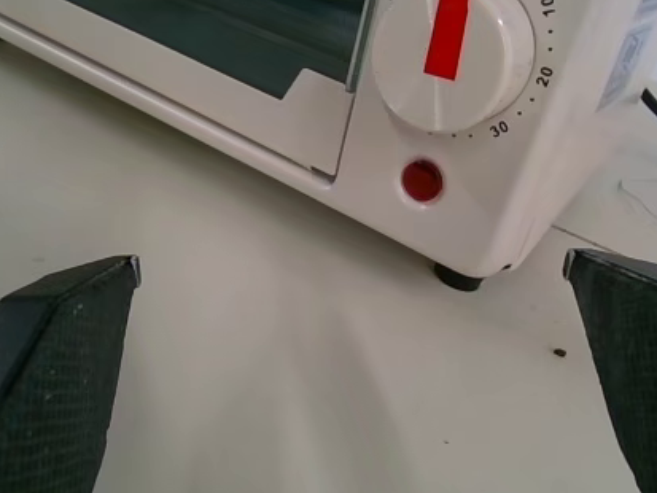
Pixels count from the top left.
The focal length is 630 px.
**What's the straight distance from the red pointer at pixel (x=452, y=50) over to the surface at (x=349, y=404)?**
Roughly 10.2 centimeters in a straight line.

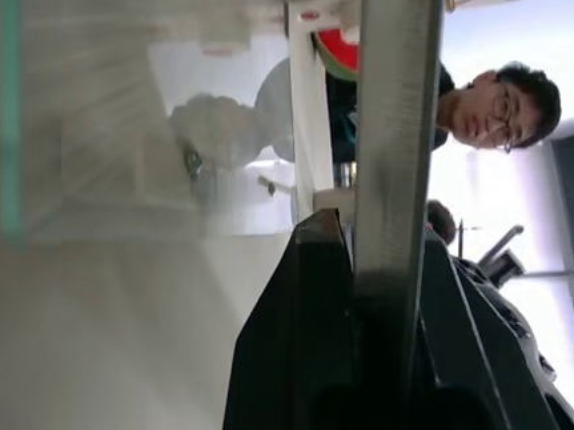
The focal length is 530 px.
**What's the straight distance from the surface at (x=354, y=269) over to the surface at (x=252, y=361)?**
Roughly 1.7 centimeters in a straight line.

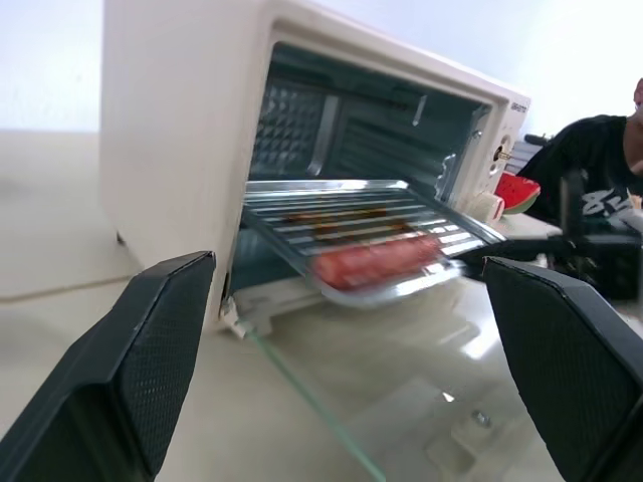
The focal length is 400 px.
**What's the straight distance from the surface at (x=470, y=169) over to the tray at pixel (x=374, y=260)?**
Roughly 18.3 centimeters in a straight line.

